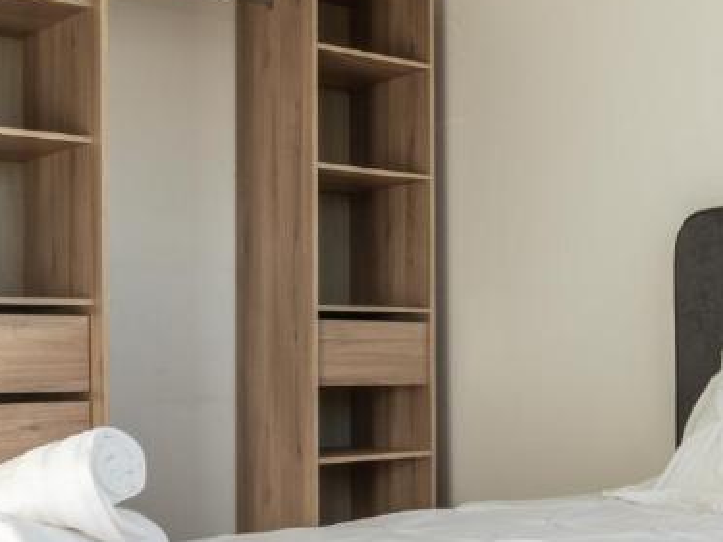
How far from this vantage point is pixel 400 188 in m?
4.32

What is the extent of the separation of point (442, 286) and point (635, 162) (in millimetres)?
924

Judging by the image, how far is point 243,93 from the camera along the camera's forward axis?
435cm

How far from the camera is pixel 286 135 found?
4.07 metres

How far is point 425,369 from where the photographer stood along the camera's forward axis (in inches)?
164

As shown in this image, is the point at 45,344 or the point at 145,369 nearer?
the point at 45,344

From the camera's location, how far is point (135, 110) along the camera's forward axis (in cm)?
424

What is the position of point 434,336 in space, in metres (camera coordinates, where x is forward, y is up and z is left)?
(4.23, -0.21, -0.23)

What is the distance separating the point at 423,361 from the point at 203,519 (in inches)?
33.9

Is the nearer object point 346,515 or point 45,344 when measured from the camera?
point 45,344

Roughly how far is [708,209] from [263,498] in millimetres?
1652

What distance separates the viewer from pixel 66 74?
12.2ft

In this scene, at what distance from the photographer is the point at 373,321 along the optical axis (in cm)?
418

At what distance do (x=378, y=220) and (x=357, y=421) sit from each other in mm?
668

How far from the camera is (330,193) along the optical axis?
178 inches

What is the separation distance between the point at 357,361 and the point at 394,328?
0.18 m

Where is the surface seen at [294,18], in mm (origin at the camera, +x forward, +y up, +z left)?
(4060, 738, 189)

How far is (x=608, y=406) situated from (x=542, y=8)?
1190 millimetres

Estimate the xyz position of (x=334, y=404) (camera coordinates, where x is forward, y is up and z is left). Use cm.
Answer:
(450, -44, 9)

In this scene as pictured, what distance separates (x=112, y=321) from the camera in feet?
13.7
